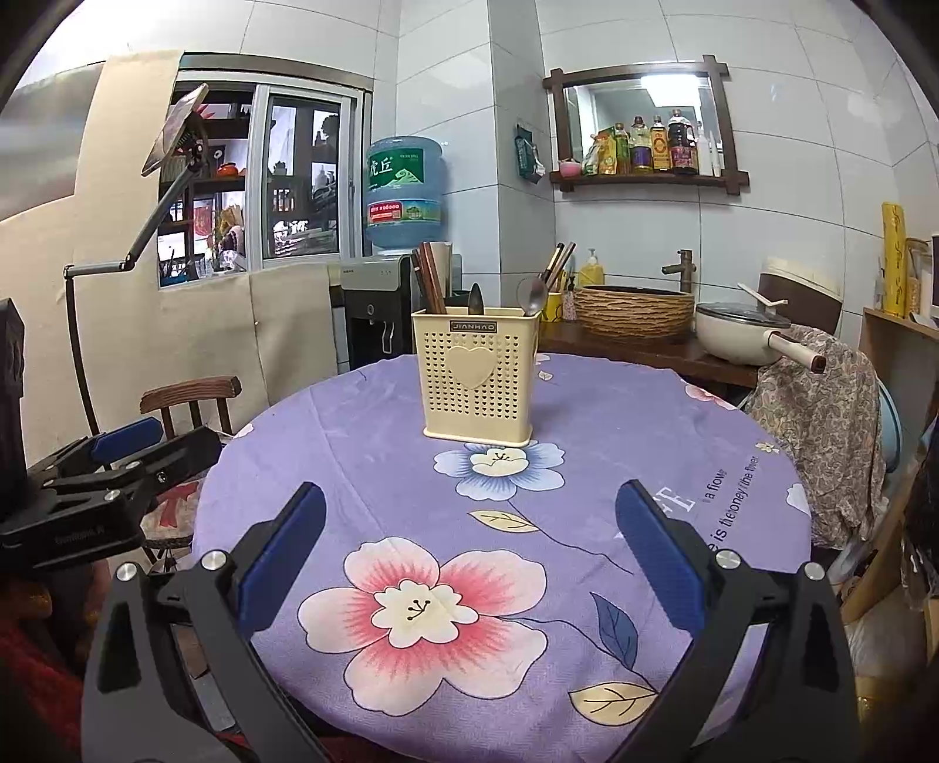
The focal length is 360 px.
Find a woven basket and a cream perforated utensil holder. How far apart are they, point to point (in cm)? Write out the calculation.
Woven basket: at (634, 309), depth ≈ 87.2 cm
Cream perforated utensil holder: at (477, 379), depth ≈ 41.4 cm
Offset in the image plane ≈ 46.7 cm
Depth offset = 87.2 − 41.4 = 45.8 cm
Straight-line distance = √(offset in the image plane² + depth offset²) = √(46.7² + 45.8²) = 65.4 cm
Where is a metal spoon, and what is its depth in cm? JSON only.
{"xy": [532, 297], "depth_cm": 40.1}
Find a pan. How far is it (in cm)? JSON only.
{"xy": [746, 335], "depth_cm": 65.6}
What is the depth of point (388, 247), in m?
1.131
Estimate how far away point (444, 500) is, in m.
0.330
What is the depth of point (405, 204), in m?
1.037
